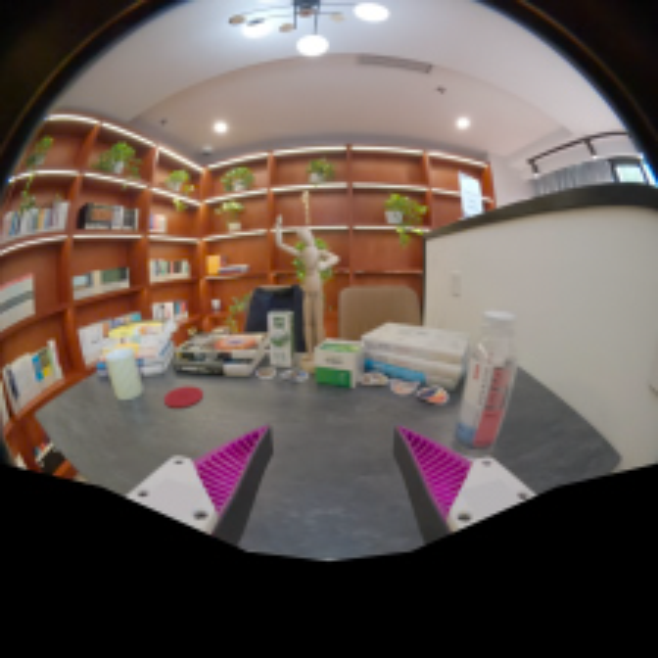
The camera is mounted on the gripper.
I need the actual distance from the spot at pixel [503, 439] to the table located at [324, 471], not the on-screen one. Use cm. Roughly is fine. approx 26 cm
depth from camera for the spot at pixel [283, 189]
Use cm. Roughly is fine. Estimated at 221 cm.
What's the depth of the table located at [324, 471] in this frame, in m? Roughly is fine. I'd say 0.27 m.
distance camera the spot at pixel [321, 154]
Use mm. About 2201 mm.
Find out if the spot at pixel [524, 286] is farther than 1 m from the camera No
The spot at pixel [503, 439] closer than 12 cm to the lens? No
